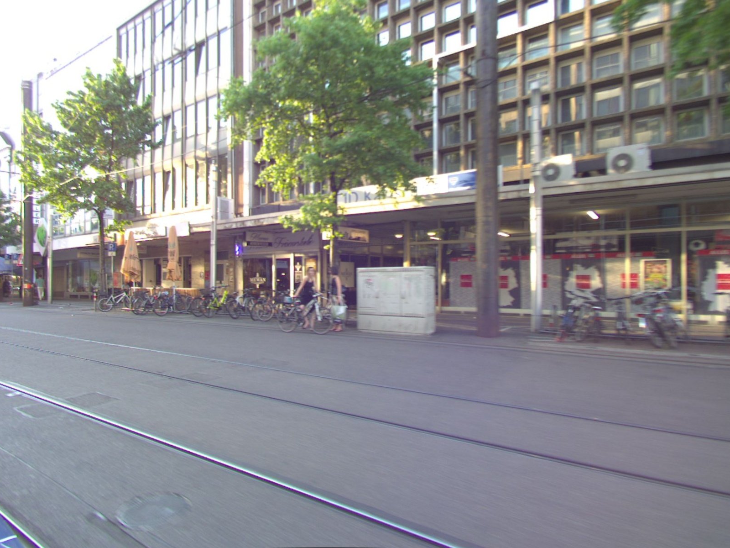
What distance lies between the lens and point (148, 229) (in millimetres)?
25940

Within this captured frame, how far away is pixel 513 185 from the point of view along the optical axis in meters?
12.5

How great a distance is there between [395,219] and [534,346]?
831 centimetres

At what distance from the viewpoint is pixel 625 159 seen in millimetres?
12282

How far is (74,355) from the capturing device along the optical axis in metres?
9.11

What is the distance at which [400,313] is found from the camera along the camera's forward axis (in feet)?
37.3

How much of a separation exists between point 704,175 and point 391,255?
1457cm

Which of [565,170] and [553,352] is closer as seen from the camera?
[553,352]

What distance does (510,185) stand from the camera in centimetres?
1252

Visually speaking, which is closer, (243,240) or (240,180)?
(243,240)

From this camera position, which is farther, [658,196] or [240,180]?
[240,180]

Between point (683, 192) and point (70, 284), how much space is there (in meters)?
36.6

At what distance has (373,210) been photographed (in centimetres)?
1448

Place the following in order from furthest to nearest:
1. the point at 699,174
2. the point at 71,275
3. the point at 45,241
the point at 71,275 → the point at 45,241 → the point at 699,174

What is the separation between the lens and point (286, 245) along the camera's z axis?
20063mm

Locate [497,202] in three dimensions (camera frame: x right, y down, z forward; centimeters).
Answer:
(297, -156, 1049)

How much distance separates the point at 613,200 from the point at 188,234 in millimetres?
16024

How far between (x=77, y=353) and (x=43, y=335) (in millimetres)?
5013

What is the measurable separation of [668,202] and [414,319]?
7.94 meters

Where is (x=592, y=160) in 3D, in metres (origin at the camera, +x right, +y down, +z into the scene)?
(6.32, -3.07, 13.23)

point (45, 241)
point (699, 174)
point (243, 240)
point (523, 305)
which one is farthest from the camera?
point (45, 241)

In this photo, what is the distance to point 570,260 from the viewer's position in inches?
564

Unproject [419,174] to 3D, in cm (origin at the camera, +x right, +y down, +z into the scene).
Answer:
(140, -253, 1201)
